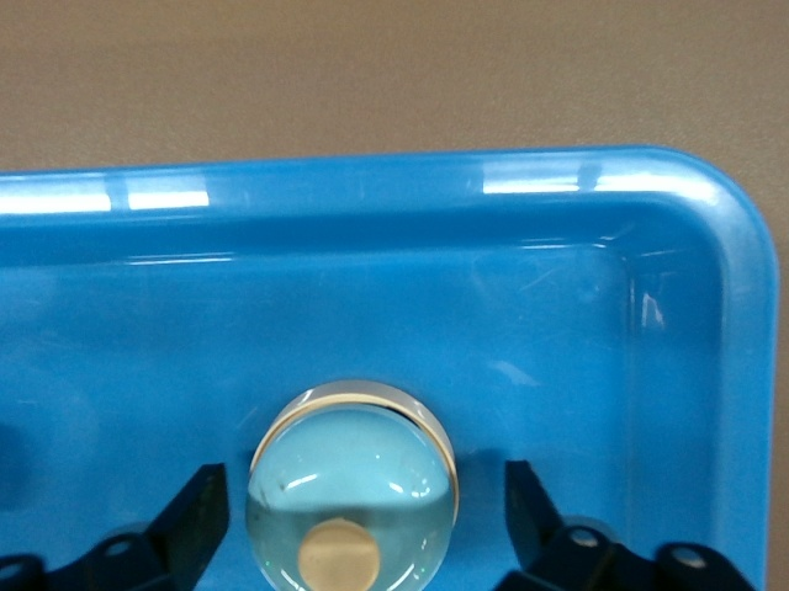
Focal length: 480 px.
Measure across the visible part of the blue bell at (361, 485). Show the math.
Physical span ≈ 5.9 cm
Edge pixels: (248, 485), (459, 485)
Apparent span = 459 − 248 = 211 px
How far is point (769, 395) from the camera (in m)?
0.121
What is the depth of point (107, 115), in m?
0.147
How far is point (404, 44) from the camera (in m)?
0.143
